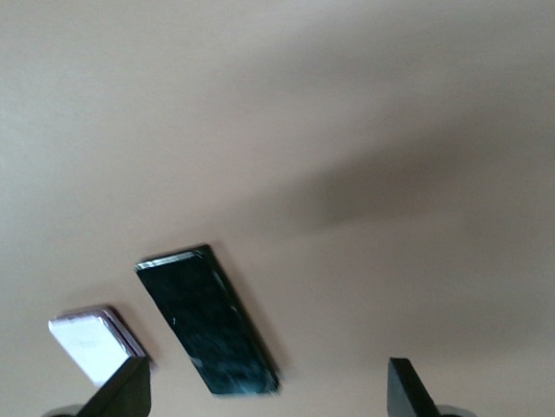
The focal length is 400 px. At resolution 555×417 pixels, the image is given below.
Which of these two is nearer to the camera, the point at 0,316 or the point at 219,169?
the point at 219,169

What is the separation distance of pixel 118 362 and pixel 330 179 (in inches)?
11.26

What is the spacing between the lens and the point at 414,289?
28.7 cm

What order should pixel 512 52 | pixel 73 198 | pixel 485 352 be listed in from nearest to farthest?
pixel 512 52
pixel 485 352
pixel 73 198

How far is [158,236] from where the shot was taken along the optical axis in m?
0.322

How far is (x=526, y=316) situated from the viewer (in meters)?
0.275

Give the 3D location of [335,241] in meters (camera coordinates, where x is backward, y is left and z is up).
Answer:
(-0.284, -0.041, -0.023)

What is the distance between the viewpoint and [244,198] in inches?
11.25

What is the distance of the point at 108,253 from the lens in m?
0.345

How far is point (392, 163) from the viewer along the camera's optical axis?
247 millimetres

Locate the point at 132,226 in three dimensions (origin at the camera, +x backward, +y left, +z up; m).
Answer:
(-0.324, 0.114, -0.015)

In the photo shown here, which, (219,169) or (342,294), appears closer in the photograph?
(219,169)

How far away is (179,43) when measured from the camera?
24.4 cm

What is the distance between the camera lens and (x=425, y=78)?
0.719 ft

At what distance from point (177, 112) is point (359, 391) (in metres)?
0.279

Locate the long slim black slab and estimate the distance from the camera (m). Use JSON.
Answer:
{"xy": [206, 318], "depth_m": 0.339}

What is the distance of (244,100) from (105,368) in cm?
31.3

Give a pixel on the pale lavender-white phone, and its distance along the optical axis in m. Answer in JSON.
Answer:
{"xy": [95, 342], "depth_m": 0.388}

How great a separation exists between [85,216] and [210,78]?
164mm
